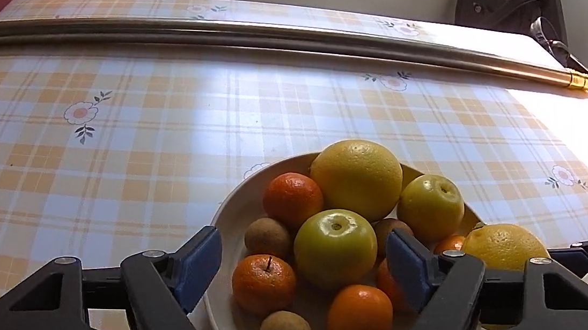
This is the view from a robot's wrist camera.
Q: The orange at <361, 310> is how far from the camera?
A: 19.2 centimetres
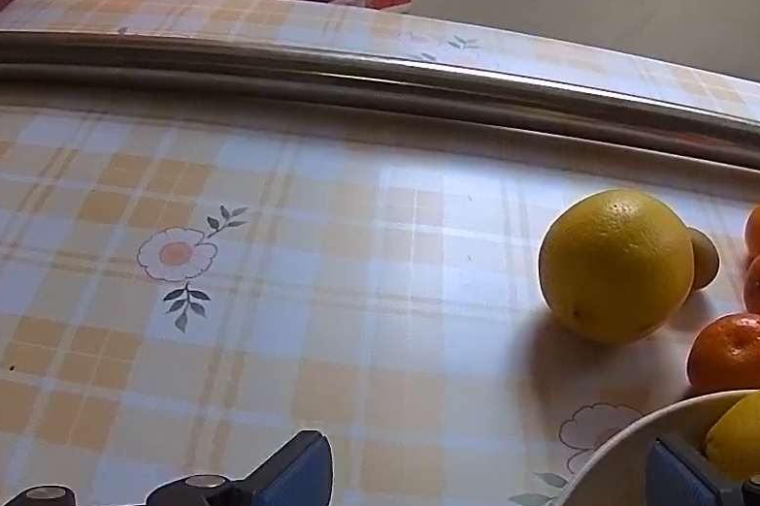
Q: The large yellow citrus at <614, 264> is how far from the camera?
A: 24.4 centimetres
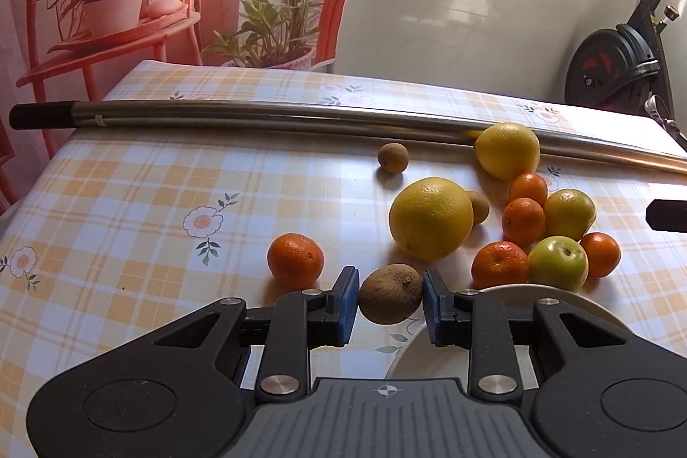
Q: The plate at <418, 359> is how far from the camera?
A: 18.3 centimetres
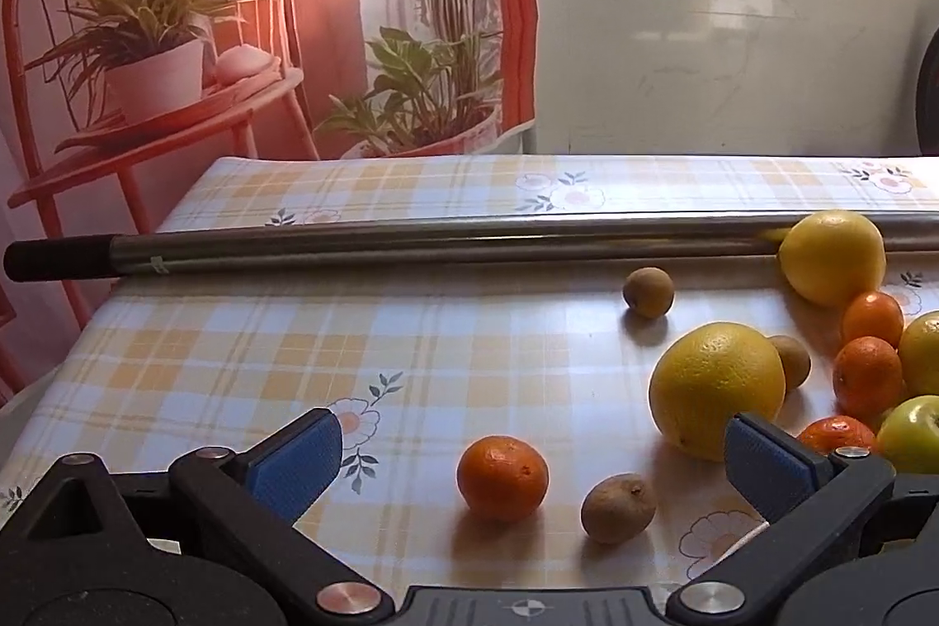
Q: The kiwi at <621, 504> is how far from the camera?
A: 21.1 centimetres
